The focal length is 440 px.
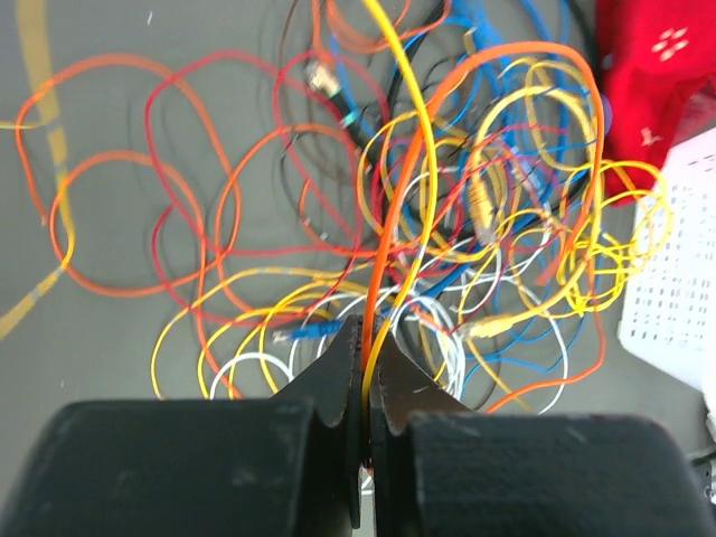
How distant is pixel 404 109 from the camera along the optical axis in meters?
0.31

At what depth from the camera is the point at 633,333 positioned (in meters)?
0.42

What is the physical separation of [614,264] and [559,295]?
0.10m

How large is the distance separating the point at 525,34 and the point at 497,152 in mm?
111

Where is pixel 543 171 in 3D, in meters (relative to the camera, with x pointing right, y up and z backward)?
(0.154, 0.084, -0.373)

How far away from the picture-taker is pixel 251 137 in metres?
0.27

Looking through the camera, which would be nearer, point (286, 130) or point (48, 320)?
point (48, 320)

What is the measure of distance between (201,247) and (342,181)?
10.1cm

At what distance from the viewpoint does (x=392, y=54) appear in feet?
1.00

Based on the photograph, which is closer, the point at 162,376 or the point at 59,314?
the point at 59,314

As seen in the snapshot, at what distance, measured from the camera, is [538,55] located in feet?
1.19

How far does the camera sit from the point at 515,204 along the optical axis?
1.173ft

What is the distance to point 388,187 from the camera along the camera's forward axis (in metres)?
0.29

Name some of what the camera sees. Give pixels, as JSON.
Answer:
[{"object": "orange cable", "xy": [401, 190]}]

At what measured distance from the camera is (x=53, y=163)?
224 millimetres

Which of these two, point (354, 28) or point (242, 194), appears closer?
point (242, 194)

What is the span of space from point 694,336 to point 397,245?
1.026 feet

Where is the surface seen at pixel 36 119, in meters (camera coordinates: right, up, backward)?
(-0.167, 0.076, -0.220)
